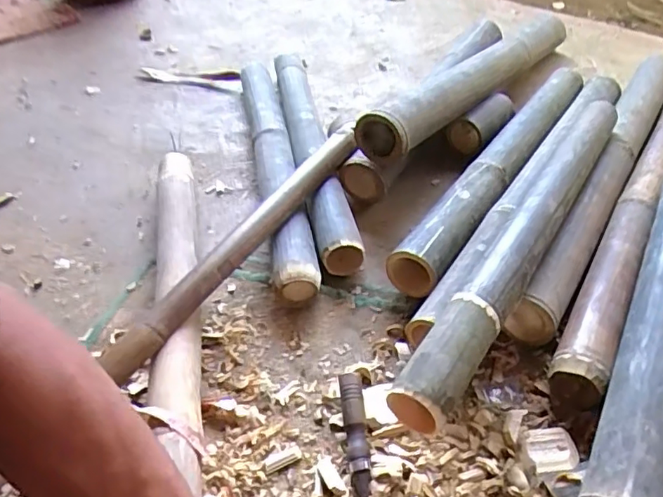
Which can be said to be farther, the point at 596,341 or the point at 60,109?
the point at 60,109

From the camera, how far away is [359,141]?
827mm

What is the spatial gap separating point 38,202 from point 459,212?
2.162 ft

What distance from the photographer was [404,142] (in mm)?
783

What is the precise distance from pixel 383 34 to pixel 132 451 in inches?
47.79

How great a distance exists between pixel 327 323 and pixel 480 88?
49.0 cm

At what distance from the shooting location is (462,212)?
74.9 centimetres

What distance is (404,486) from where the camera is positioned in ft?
1.789

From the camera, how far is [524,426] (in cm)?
57.6

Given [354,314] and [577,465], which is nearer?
[577,465]

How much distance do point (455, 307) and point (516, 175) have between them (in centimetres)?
36.1

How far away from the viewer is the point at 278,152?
2.964ft

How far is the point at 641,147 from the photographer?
88.3 centimetres

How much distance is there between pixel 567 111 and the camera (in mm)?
941

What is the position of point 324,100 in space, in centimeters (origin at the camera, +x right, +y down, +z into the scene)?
(-1.3, -31.7, 117.2)

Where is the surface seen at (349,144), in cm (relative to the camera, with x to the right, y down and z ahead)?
(2.9, -16.7, 87.6)

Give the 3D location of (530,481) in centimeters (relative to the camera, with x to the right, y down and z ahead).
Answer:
(19.8, 23.2, 53.4)

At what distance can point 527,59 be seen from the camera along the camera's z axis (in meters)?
1.139

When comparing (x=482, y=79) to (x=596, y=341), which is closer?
(x=596, y=341)

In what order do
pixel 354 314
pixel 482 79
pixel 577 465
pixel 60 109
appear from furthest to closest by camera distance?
pixel 60 109 → pixel 482 79 → pixel 354 314 → pixel 577 465

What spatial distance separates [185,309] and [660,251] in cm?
56.8

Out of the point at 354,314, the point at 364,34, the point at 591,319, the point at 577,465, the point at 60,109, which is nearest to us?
the point at 577,465

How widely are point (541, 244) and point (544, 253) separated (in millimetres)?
12
